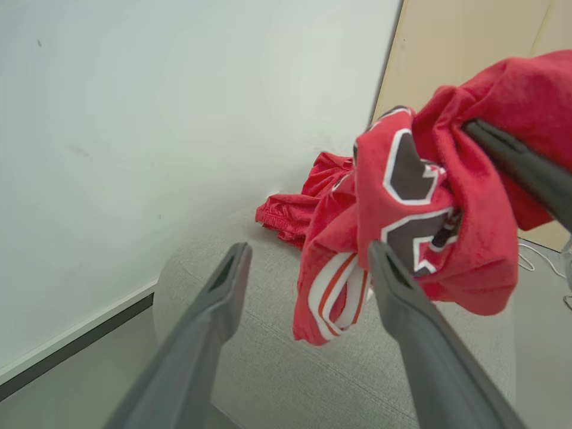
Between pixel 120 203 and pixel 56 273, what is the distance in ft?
0.57

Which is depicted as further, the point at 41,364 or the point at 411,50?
the point at 411,50

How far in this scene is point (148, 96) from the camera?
0.58m

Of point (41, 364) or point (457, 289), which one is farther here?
point (41, 364)

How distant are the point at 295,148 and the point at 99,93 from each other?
67.1 centimetres

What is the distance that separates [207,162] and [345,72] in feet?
2.40

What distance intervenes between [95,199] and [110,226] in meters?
0.07

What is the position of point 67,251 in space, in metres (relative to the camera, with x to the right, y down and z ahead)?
(-0.412, 0.070, 0.558)

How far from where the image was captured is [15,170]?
450mm

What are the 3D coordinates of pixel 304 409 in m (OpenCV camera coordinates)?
(0.023, 0.242, 0.346)

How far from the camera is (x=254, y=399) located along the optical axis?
0.39 m

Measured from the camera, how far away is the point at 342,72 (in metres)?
1.15

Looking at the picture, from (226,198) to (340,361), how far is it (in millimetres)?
628

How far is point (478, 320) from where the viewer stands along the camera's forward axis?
0.39 meters

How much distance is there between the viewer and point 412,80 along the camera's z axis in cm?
127.9

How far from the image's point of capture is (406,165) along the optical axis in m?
0.13

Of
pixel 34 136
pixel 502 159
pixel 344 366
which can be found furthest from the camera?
pixel 34 136

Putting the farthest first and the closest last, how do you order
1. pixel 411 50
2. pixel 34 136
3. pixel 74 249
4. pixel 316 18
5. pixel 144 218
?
pixel 411 50, pixel 316 18, pixel 144 218, pixel 74 249, pixel 34 136

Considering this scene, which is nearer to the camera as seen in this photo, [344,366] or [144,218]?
[344,366]

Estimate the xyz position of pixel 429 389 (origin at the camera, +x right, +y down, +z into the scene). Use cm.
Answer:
(3.1, 3.8, 5.9)

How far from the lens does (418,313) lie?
0.07 metres

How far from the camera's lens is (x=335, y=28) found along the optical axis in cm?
99.3

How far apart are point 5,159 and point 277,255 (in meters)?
0.43
